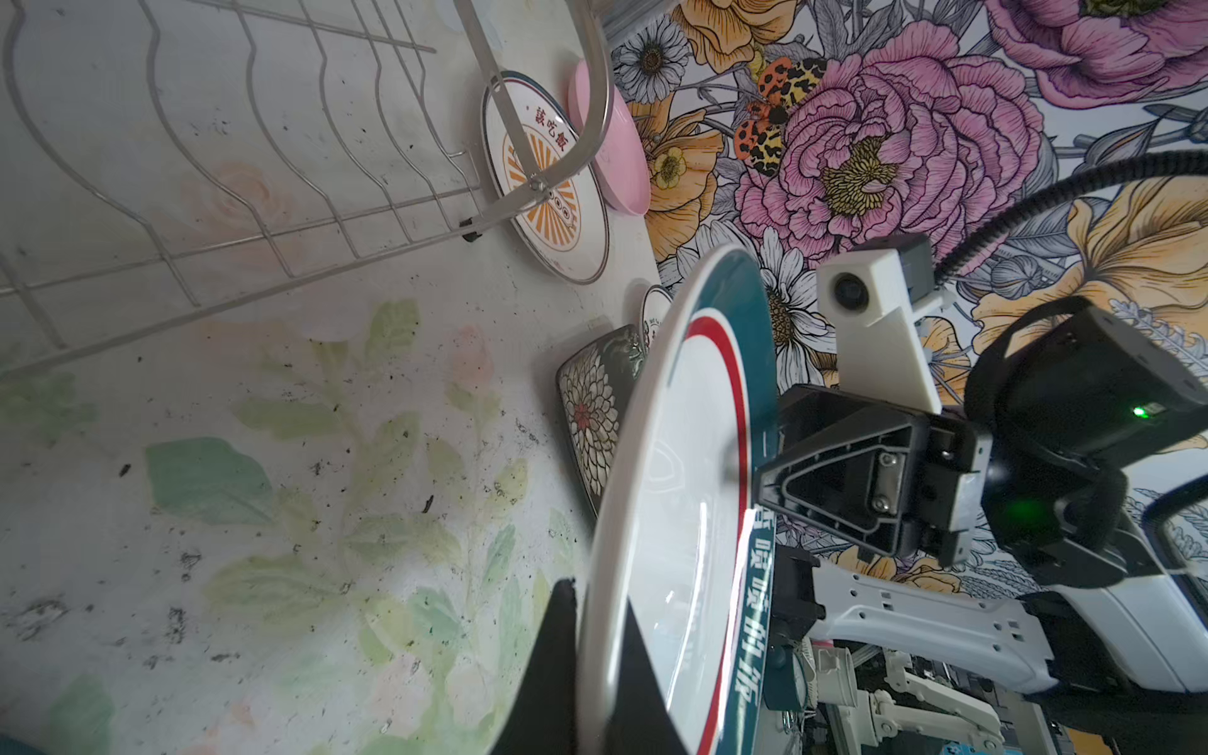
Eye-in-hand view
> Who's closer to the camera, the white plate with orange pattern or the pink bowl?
the white plate with orange pattern
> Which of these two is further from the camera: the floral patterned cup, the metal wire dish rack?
the floral patterned cup
